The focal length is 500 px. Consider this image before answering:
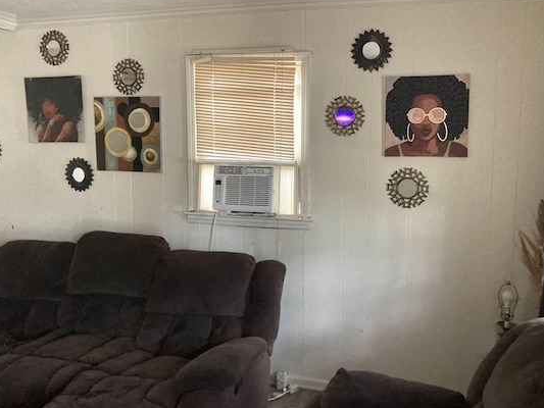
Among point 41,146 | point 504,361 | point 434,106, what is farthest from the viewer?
point 41,146

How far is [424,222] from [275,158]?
0.96 m

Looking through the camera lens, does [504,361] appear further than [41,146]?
No

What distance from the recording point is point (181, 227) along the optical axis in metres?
3.33

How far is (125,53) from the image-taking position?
10.8ft

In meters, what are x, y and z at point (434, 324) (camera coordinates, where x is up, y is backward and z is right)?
(-0.70, -2.88, 0.94)

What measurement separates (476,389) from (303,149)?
5.28ft

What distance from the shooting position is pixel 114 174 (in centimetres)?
343

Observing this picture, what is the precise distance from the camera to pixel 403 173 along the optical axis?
9.32 ft

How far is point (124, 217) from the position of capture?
11.3 ft

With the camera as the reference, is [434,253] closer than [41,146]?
Yes

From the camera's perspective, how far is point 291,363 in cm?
319

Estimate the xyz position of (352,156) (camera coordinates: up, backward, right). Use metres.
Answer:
(0.28, -2.93, 0.47)

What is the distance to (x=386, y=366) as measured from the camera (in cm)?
299

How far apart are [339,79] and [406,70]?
0.38 meters

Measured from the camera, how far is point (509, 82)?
2632 mm

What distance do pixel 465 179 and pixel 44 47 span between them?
289 centimetres

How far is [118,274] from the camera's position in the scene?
9.77ft

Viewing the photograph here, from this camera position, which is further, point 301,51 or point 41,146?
point 41,146

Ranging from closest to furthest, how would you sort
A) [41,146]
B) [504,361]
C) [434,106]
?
[504,361]
[434,106]
[41,146]

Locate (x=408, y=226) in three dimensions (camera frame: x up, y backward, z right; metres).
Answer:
(-0.13, -2.87, 0.79)

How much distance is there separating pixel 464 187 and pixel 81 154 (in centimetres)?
251

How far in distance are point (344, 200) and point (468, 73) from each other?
98 centimetres
